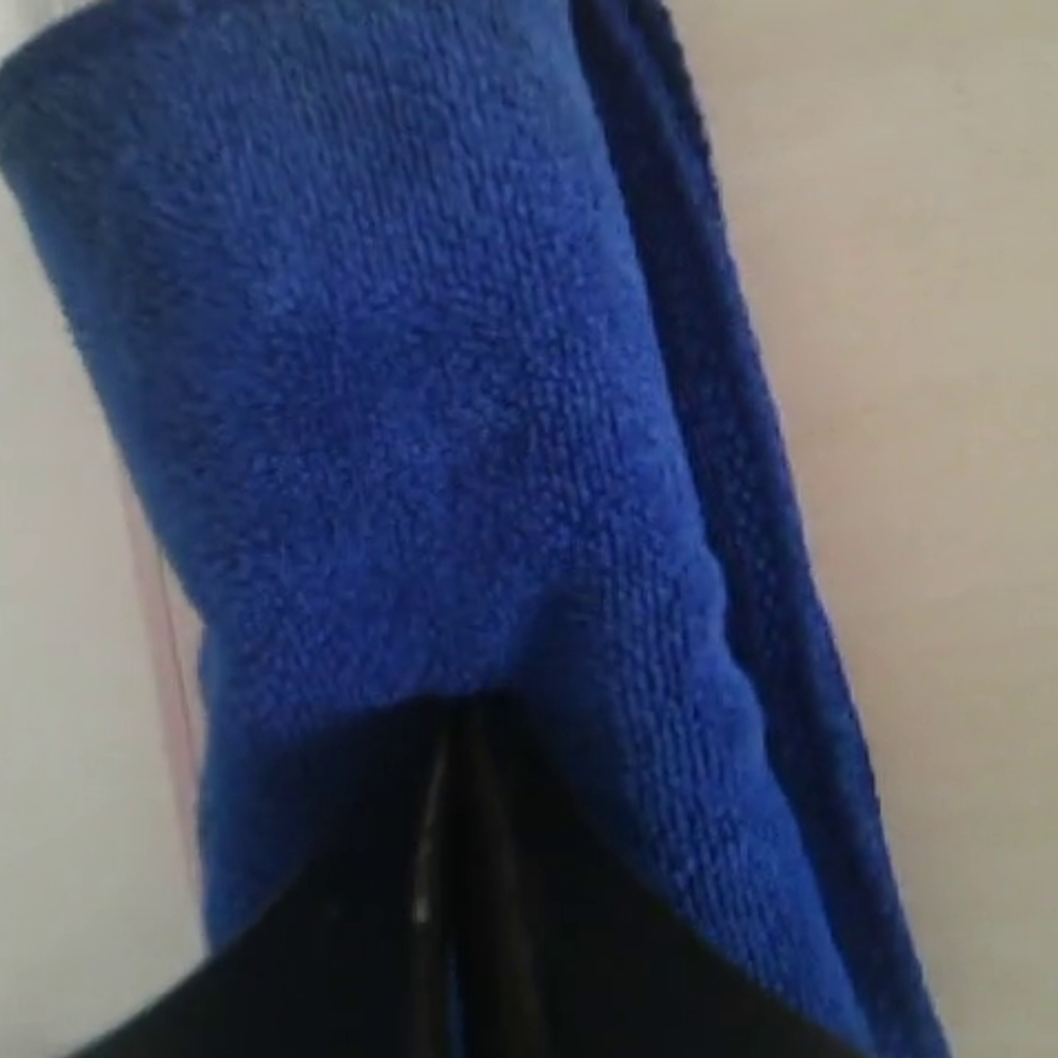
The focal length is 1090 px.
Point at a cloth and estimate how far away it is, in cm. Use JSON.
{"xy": [387, 260], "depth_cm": 10.8}
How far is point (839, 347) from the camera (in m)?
0.135
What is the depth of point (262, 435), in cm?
11.0
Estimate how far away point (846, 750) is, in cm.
12.6
